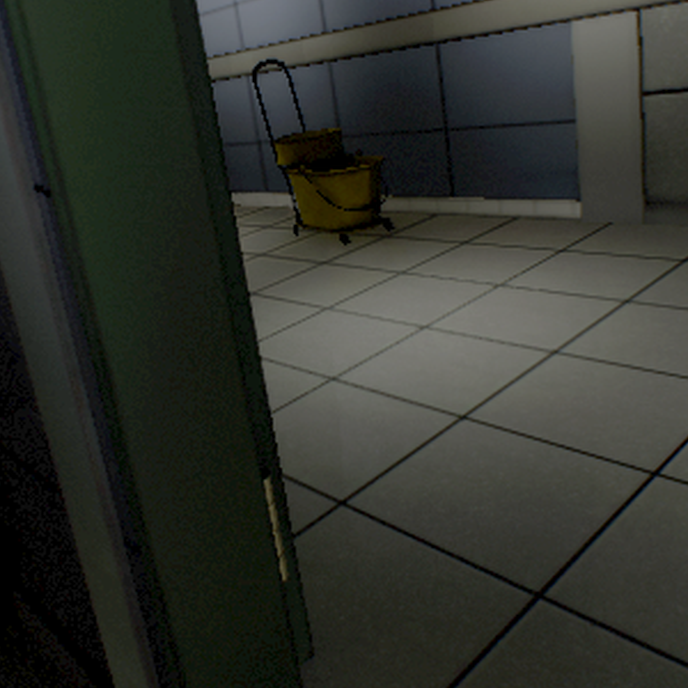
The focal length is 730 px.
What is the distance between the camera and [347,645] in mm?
1431

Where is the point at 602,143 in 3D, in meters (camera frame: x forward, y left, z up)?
(3.65, -1.19, 0.97)

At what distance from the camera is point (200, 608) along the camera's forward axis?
104 centimetres

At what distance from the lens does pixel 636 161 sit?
141 inches

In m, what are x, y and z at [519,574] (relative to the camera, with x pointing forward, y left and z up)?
(1.57, -0.32, -0.44)

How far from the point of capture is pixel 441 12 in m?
3.87

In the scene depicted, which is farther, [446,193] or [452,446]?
[446,193]

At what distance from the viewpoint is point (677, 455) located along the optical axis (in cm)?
190

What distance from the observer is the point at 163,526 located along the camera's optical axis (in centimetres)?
97

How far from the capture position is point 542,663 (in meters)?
1.37

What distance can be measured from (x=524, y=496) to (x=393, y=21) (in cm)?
314

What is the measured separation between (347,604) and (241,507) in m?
0.56

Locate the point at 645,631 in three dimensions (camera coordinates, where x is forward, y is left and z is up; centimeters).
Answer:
(142, -50, -48)

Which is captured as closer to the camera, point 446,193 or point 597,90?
point 597,90

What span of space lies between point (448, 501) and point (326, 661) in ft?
1.76

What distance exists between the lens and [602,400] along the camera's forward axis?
7.15 ft

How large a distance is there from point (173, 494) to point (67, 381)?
20cm

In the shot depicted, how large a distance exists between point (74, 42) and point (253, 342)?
1.74 feet

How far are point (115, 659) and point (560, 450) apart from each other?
1.22 m

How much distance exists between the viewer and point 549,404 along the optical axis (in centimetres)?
219

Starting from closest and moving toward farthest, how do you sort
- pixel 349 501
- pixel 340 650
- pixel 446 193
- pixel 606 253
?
pixel 340 650
pixel 349 501
pixel 606 253
pixel 446 193

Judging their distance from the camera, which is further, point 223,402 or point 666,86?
point 666,86

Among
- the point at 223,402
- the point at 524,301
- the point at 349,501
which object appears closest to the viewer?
the point at 223,402
